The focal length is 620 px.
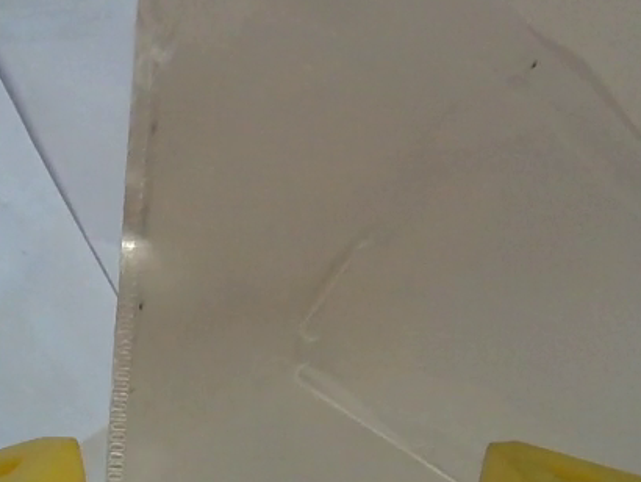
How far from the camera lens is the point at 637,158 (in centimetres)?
19.9

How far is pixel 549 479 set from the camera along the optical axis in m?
0.08

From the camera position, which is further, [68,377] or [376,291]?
[68,377]

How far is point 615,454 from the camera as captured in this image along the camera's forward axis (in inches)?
8.30

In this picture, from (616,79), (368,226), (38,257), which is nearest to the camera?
(616,79)

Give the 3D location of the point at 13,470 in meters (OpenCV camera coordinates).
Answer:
(-0.040, 0.030, 0.077)

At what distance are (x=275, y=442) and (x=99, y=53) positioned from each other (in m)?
0.19

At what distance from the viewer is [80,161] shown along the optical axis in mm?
291

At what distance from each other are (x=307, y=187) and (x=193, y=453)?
137 millimetres

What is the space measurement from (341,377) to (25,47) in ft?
0.74

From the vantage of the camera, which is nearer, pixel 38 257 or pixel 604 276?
pixel 604 276

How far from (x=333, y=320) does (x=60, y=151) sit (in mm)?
163

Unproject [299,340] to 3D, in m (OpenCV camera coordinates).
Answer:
(-0.009, 0.041, 0.252)

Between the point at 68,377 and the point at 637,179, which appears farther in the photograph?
the point at 68,377

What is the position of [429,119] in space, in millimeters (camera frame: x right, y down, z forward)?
(38, -43, 223)

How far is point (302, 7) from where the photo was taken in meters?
0.24

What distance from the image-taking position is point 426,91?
0.22 metres

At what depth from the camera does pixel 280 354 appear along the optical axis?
10.11 inches

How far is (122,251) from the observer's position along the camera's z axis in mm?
286

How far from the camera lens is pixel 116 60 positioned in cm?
27.6

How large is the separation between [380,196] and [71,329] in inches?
7.01

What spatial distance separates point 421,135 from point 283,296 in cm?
8.5

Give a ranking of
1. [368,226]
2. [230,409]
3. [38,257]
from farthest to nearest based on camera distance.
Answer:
1. [38,257]
2. [230,409]
3. [368,226]
